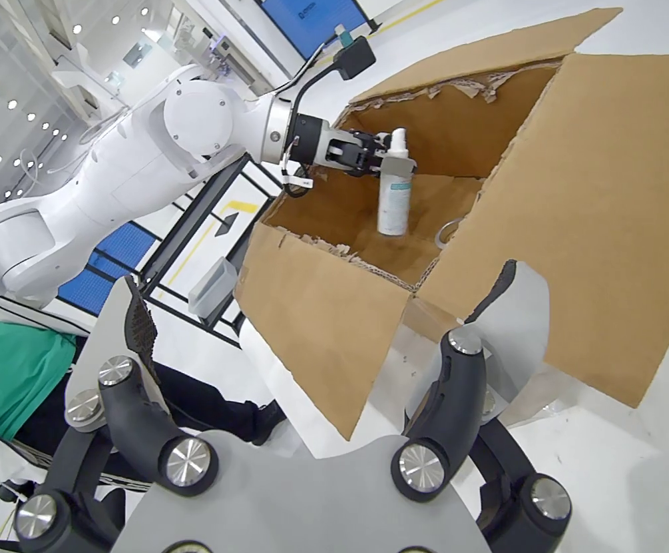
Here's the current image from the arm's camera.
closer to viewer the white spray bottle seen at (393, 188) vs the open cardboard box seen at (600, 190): The open cardboard box.
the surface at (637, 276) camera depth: 16 centimetres.
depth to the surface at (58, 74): 396 centimetres.
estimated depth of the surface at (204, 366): 197 centimetres.
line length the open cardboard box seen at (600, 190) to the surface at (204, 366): 213 centimetres.
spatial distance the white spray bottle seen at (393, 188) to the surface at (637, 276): 26 centimetres.
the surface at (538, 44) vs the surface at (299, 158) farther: The surface at (299, 158).
